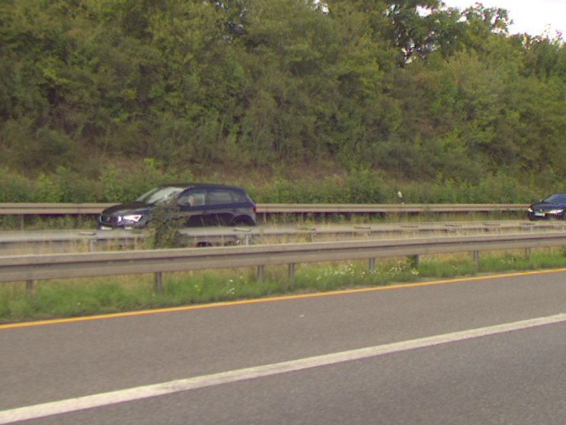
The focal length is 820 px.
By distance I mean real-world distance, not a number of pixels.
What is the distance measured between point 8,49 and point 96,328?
69.8 ft

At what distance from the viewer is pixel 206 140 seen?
105 feet

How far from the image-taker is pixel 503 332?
906 centimetres

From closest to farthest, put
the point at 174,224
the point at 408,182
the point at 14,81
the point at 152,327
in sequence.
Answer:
the point at 152,327
the point at 174,224
the point at 14,81
the point at 408,182

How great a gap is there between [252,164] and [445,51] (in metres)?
27.4

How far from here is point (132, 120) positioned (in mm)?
31040

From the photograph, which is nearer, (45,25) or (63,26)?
(45,25)

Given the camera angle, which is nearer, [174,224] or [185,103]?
[174,224]

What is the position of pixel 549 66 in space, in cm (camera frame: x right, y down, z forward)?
(2078, -1097, 6526)

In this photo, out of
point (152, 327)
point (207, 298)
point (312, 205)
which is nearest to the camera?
point (152, 327)

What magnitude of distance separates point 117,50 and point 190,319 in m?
23.8

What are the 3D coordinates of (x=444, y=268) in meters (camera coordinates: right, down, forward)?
(3.10, 1.03, 16.01)

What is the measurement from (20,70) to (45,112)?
1570 millimetres

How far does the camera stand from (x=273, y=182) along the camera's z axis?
33.8 meters

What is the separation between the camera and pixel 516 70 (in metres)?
52.3

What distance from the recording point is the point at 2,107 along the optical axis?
2787 cm

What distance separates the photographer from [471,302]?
11709mm

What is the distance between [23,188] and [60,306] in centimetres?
1518

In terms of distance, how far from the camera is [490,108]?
4683 cm

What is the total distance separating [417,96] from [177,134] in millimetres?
17563

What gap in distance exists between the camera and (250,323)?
373 inches

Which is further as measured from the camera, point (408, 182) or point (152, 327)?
point (408, 182)

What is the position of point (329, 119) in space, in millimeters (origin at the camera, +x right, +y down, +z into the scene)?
(2153, -4245, 39036)
